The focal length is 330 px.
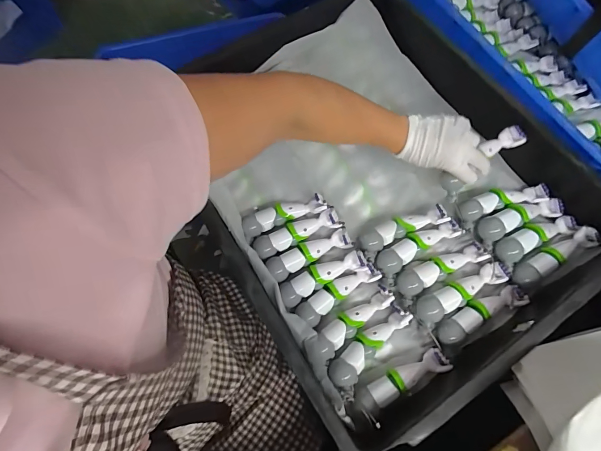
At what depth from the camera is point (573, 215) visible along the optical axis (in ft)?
1.635

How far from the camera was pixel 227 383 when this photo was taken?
42.4 centimetres

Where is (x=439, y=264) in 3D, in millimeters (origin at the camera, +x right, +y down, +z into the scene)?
(200, 55, 478)

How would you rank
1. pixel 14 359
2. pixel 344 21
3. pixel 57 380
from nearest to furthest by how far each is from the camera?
pixel 14 359, pixel 57 380, pixel 344 21

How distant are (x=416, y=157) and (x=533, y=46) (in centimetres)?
40.4

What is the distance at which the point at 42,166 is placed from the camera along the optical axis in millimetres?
131

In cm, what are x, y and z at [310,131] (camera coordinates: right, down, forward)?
(1.0, -9.9, 35.0)

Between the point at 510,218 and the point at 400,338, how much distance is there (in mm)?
243

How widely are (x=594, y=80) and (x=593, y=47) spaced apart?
55mm

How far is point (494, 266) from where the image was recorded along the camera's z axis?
0.473 metres

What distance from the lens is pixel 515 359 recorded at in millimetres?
378

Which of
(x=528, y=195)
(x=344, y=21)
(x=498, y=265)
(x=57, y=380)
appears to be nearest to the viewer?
(x=57, y=380)

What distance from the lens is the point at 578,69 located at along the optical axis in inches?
23.98

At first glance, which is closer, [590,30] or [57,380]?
[57,380]

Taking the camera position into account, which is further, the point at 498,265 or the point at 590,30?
the point at 590,30

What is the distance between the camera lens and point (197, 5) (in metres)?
1.597

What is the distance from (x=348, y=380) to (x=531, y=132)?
476mm

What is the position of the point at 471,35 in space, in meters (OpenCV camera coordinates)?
(0.294, -0.326, 0.573)

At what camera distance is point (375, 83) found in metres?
0.621

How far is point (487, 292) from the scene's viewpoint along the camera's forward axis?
1.552 feet

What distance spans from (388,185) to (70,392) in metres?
0.486

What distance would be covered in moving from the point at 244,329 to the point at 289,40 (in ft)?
1.601

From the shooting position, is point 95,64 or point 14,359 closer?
point 14,359
